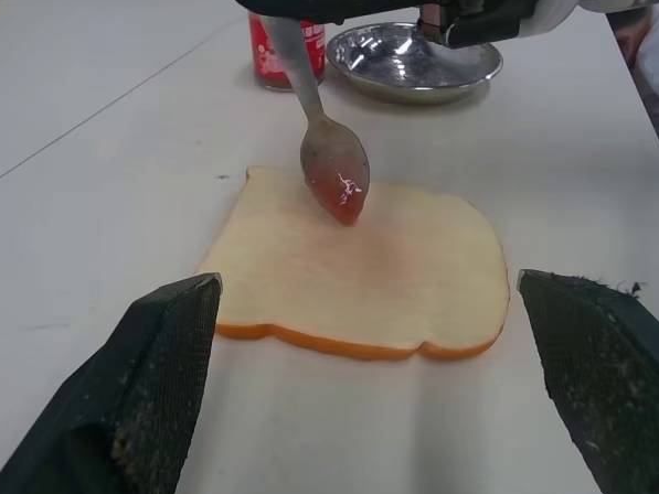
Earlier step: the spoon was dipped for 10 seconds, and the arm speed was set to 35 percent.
What's the camera depth reading for point column 378, row 82?

I'd estimate 31.2 cm.

Are the camera and point column 467, row 161 separated by more than 60 cm?

No.

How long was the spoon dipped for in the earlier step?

10 seconds

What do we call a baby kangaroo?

A baby kangaroo is called a joey.

does point column 605, row 104 sit closer to the lens than point column 464, row 242 does

No.

please estimate depth for the spoon seen at column 327, row 146

It's roughly 20.1 cm from the lens.

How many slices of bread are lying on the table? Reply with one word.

One

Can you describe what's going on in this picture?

A spoon with some red spread on its tip is held over a slice of white bread on a pale table. Behind it are a red container and a shiny metal dish, and part of a black and white robotic arm or tool is visible at the top. Two dark, ridged gripper fingers reach in from the lower corners.

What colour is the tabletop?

The tabletop is white.

